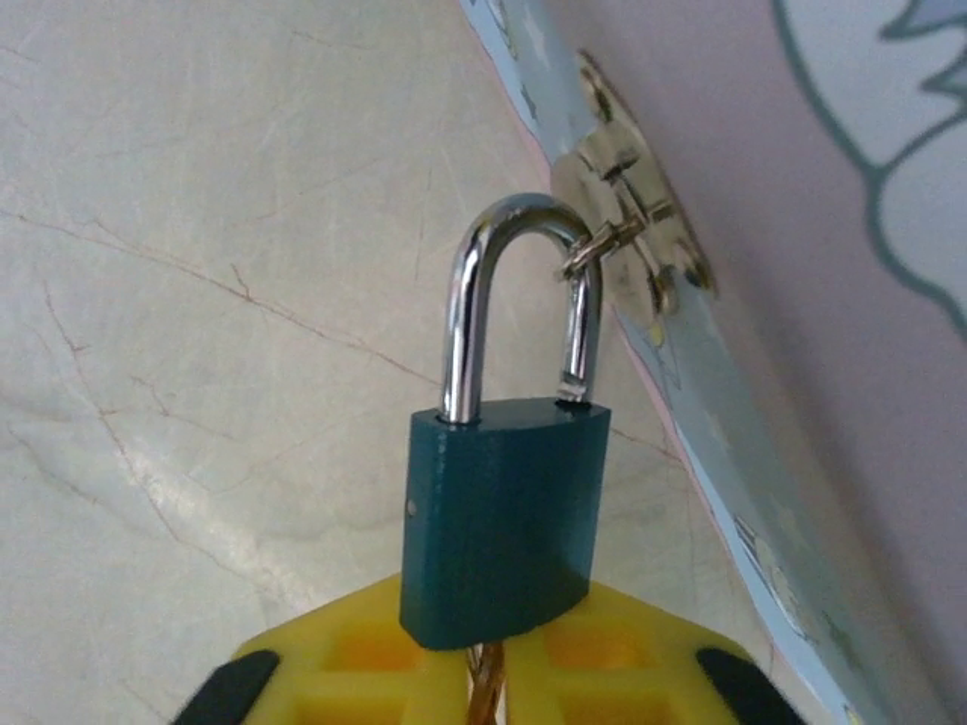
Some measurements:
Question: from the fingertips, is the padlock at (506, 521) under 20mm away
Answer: No

